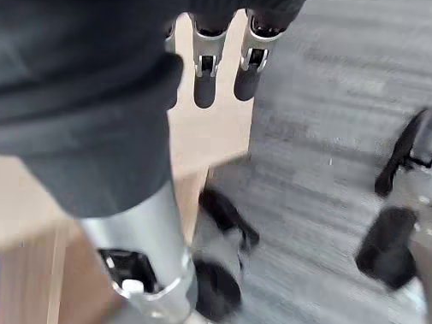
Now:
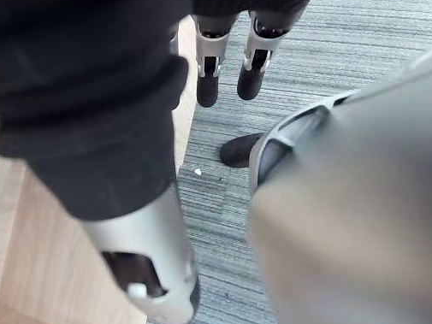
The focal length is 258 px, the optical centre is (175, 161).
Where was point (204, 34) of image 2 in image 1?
on the gripper
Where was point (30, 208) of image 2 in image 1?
hidden
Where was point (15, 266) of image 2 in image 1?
hidden
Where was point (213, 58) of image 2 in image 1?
on the gripper
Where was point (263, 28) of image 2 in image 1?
on the gripper
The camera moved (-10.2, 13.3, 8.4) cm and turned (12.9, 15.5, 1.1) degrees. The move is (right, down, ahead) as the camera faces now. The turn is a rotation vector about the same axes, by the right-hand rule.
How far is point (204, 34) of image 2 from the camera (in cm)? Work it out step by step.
Match in image 1: it moves with the camera, so can't triangulate
Depth ~ 14.3 cm
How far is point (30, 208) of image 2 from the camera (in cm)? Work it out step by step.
Match in image 1: hidden, so can't triangulate
Depth ~ 60.8 cm
